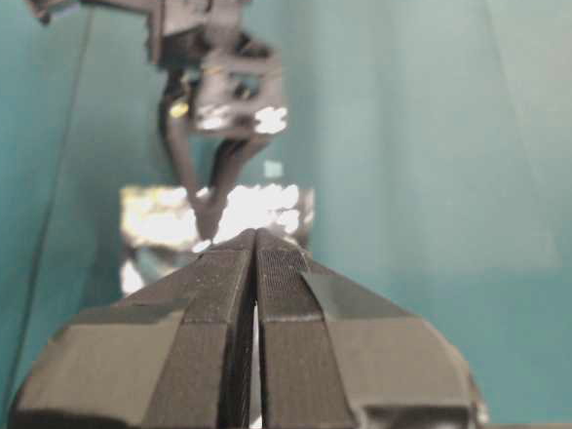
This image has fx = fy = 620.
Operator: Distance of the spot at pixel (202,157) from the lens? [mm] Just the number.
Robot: 424
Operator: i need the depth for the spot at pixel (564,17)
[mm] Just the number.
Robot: 536
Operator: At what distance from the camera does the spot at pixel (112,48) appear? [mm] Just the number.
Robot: 477
